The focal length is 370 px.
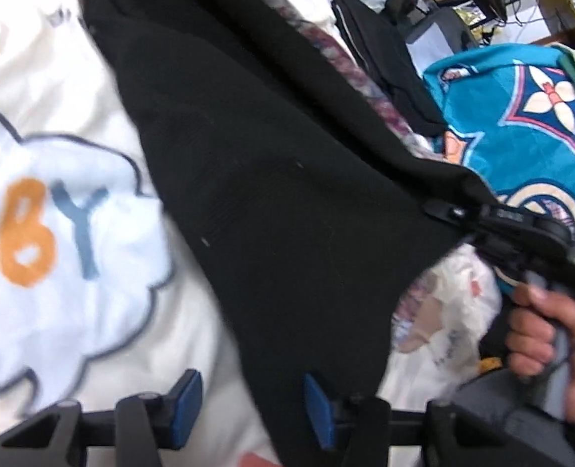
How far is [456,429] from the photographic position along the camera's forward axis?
80 millimetres

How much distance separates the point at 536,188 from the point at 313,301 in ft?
1.810

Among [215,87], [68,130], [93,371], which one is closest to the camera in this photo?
[93,371]

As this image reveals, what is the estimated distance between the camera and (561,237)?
22.3 cm

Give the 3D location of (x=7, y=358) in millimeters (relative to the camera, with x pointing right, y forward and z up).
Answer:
(-107, 106, -44)

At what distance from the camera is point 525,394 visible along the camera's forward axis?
239 millimetres

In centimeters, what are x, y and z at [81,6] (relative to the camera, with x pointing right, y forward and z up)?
(-12.7, 18.3, 15.8)

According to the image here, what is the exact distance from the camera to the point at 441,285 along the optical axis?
440mm

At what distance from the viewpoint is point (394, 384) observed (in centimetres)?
29.5

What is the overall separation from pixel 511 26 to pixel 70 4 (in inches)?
56.83

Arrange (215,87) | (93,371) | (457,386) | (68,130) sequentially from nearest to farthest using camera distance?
(93,371) → (68,130) → (215,87) → (457,386)

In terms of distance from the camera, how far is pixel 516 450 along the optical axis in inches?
2.38

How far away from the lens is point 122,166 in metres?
0.176

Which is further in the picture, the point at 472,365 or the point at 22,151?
the point at 472,365

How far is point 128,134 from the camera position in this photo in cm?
18.5

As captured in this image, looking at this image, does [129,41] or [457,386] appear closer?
[129,41]

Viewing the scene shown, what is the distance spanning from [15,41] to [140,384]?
0.646ft

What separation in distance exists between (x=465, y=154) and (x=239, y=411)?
640 mm

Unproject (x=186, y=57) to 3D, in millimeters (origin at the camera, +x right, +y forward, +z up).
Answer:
(-60, 212, 115)

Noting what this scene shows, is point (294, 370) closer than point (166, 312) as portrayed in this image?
No

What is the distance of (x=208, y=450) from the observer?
152 millimetres

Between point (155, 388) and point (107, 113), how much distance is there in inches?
5.77

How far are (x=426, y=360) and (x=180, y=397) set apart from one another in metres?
0.321
